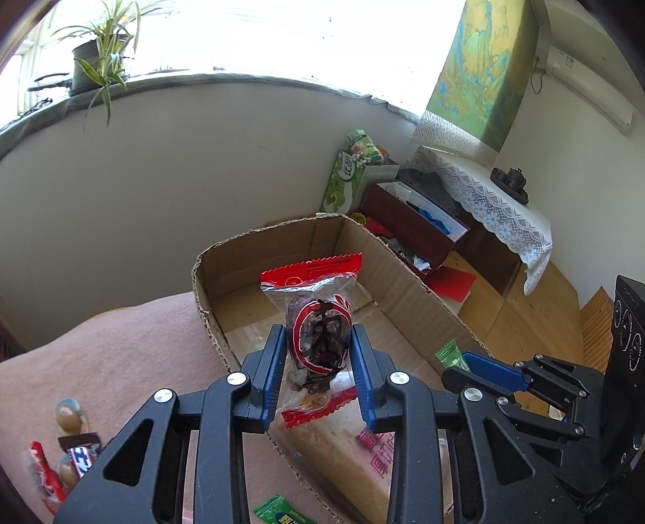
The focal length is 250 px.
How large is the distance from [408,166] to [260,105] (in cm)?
72.6

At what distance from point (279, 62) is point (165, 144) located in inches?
12.99

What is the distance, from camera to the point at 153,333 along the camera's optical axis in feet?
0.601

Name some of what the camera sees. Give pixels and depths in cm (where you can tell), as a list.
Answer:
- red-and-clear snack packet [319, 323]
- green packet [278, 510]
- open cardboard box [407, 282]: 22.6 cm

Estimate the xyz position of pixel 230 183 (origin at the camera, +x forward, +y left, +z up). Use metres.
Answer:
(0.579, 0.221, 0.213)

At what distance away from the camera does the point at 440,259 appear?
2.049ft

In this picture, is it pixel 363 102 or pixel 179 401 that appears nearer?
pixel 179 401

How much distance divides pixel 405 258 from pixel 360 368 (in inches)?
23.87

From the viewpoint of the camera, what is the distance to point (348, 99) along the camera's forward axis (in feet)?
1.929

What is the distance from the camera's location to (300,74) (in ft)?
1.594

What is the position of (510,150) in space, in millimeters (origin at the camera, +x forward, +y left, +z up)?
(1410, -1585, 967)

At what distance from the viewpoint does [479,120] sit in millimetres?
1005

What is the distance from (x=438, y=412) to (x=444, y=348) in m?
0.107

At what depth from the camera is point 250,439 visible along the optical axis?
0.486 feet

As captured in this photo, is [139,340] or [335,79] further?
[335,79]

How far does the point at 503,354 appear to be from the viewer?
23.40 inches

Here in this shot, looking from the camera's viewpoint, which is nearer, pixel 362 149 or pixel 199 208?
pixel 199 208

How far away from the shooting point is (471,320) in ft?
2.186
